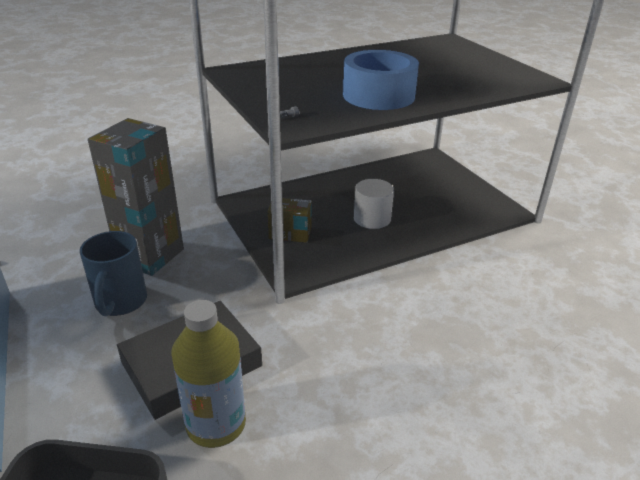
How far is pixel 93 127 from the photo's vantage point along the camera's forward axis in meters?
1.261

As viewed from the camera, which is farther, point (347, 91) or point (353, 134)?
point (347, 91)

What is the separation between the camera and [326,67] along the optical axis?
2.922 feet

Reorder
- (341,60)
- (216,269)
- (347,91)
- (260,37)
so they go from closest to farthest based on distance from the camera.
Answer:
1. (347,91)
2. (216,269)
3. (341,60)
4. (260,37)

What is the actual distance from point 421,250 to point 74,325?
50.7 cm

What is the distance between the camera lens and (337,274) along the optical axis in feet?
2.758

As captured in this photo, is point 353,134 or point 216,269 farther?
point 216,269

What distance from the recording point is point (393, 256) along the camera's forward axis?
87.8 cm

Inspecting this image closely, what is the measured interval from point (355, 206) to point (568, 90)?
1.180ft

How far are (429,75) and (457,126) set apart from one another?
44.9cm

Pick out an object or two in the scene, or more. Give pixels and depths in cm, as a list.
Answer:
- mug [114,274]: 73.7 cm

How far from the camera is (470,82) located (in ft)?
2.775

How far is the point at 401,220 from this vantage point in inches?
37.81

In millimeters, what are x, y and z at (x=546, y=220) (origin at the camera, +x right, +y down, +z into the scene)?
(386, -33, 982)

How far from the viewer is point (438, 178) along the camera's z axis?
1079 mm

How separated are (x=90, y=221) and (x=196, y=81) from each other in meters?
0.665

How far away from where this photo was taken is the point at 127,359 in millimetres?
667

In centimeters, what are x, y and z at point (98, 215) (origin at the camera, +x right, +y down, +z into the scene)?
(-37.4, -4.1, 97.5)
